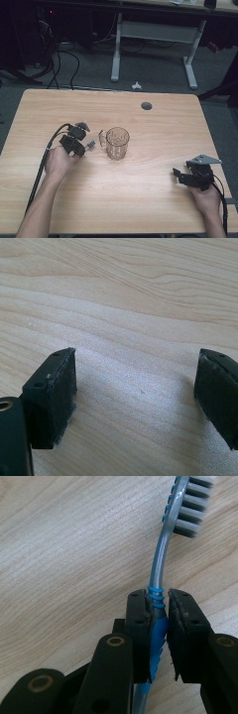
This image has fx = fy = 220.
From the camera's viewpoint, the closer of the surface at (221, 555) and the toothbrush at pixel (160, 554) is the toothbrush at pixel (160, 554).
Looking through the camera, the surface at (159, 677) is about 11.6 centimetres away.
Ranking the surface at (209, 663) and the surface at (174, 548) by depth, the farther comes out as the surface at (174, 548).
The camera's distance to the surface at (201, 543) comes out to 11.5 centimetres.
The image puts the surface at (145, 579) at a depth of 11.7 centimetres.
